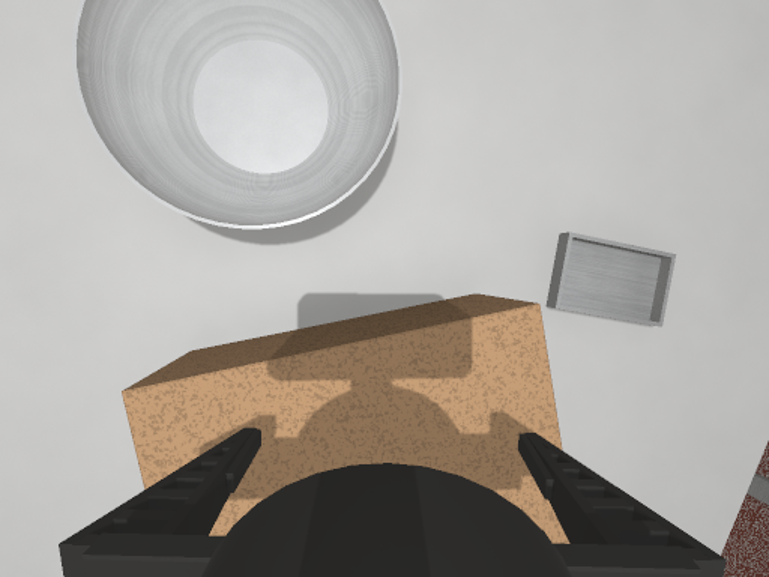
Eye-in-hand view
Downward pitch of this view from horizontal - 81°
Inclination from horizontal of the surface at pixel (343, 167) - 48°
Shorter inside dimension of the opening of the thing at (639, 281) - 4.2 centimeters
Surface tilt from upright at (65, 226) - 90°
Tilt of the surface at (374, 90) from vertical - 39°
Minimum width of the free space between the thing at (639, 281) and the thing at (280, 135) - 12.6 centimeters
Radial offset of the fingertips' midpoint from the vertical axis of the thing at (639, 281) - 16.6 centimeters
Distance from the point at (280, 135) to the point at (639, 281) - 24.1 centimeters
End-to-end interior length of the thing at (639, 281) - 7.0 centimeters
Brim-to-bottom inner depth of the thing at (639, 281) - 0.8 centimeters
